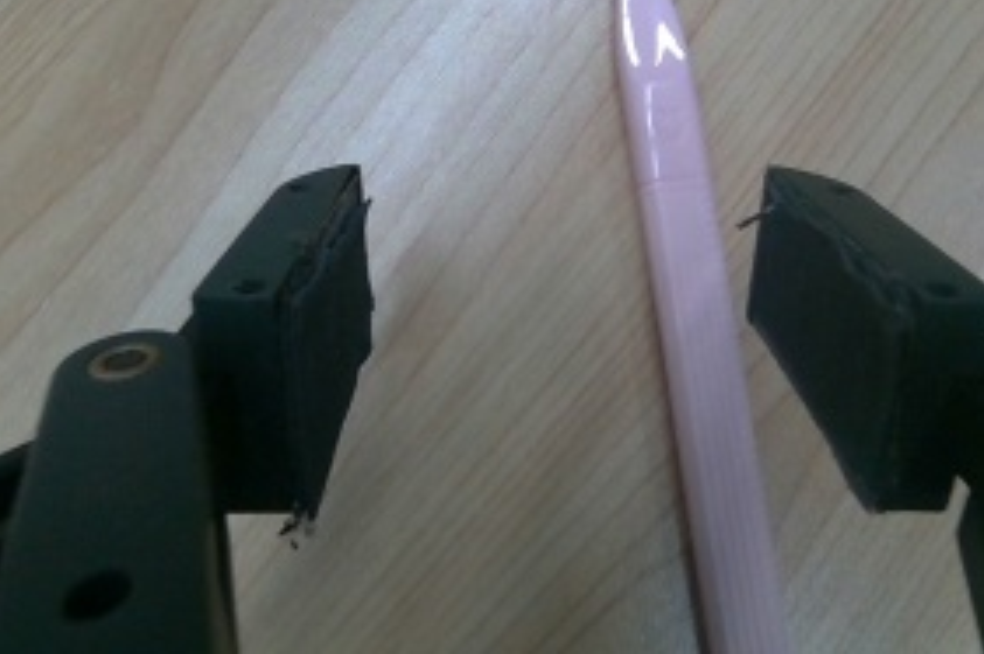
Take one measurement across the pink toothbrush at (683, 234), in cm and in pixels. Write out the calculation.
True size ≈ 1.3 cm
Edges: (644, 241), (721, 229)
Size in pixels = √((721 - 644)² + (241 - 229)²) = 78 px
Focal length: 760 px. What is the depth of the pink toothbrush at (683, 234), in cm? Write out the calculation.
Depth = focal length × true size / size in pixels = 760 × 1.3 / 78 = 12.7 cm
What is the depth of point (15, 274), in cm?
13.2
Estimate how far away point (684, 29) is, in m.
0.140
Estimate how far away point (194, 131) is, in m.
0.135
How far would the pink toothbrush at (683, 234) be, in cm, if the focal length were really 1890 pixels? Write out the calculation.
Depth = focal length × true size / size in pixels = 1890 × 1.3 / 78 = 31.5 cm
